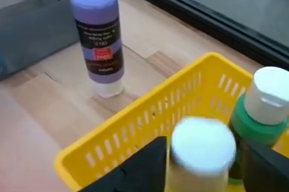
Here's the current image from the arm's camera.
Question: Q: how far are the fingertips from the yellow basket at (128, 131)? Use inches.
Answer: The yellow basket at (128, 131) is 3.2 inches away.

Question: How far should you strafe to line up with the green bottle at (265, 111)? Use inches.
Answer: From here, 1.4 inches to the right.

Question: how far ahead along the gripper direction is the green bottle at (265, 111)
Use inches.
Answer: Something like 1.2 inches.

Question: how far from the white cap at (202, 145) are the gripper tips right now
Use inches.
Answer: Around 0.2 inches, I'd say.

